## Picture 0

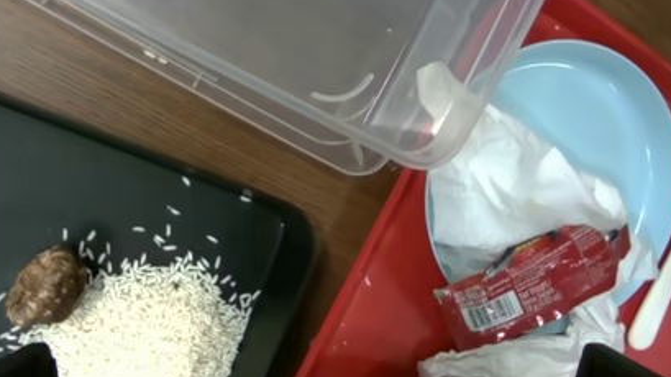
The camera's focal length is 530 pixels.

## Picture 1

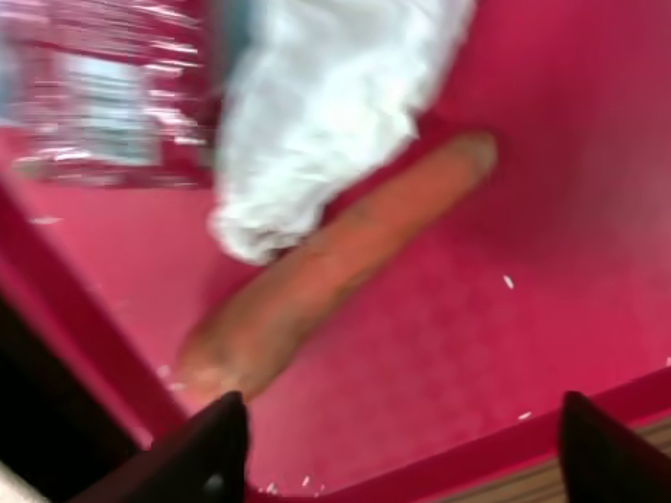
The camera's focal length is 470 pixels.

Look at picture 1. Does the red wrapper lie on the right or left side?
left
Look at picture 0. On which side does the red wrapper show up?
right
